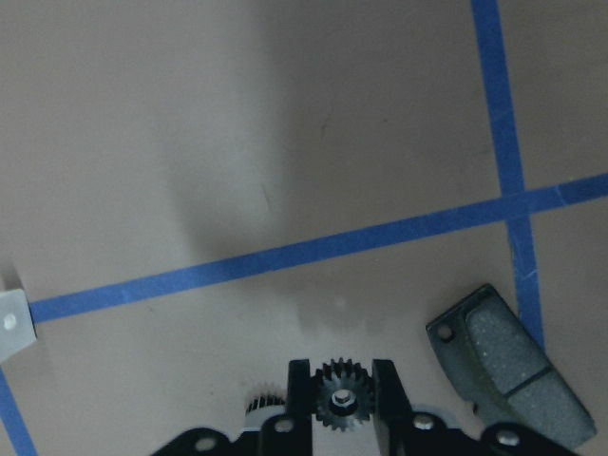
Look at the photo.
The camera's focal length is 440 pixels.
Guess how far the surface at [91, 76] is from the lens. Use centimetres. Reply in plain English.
Estimated at 17.4 centimetres.
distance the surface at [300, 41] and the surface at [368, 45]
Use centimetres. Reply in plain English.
The distance is about 2.6 centimetres.
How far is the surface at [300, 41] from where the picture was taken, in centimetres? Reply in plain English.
That's 17.2 centimetres.
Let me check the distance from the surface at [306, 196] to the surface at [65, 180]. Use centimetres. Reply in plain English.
roughly 10.1 centimetres
